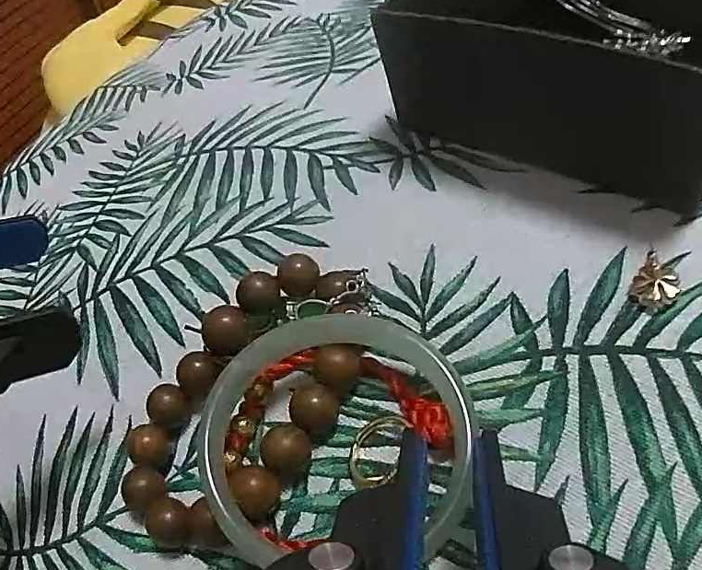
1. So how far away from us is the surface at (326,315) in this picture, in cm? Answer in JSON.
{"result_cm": 15.5}
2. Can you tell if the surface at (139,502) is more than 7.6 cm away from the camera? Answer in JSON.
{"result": true}
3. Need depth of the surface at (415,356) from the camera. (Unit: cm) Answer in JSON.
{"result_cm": 14.5}
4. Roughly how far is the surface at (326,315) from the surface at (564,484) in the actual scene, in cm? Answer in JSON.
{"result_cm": 7.6}
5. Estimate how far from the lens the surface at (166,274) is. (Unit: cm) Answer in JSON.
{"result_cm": 21.9}
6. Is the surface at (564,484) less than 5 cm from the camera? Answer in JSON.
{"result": false}
